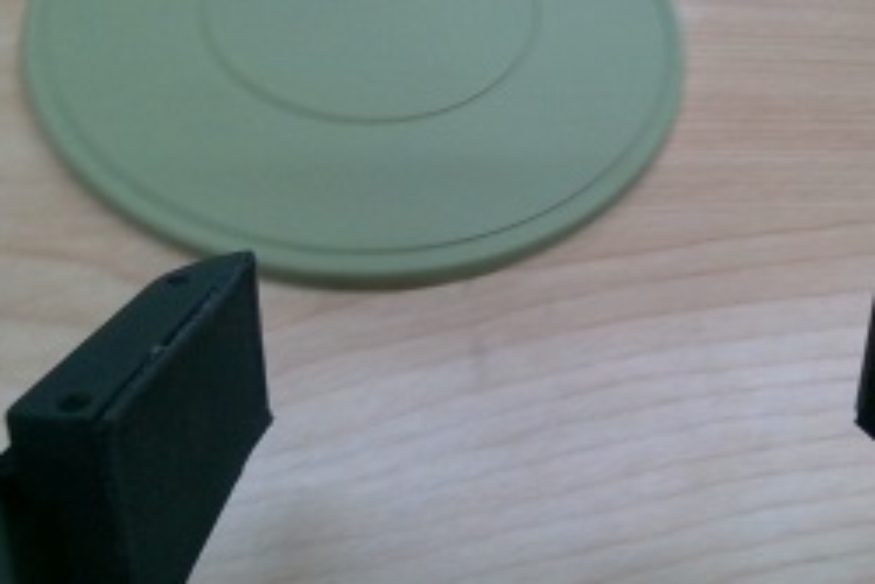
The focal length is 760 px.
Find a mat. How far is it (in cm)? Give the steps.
Pixel: (351, 50)
Edge pixels: (26, 61), (680, 61)
Size in the image = 680 − 26 = 654 px
Actual size ≈ 15.2 cm
Distance from the camera = focal length × actual size ÷ size in the image = 760 × 15.2 ÷ 654 = 17.7 cm
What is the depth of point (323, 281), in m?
0.148
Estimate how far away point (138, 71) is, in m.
0.168
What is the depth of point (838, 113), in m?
0.191
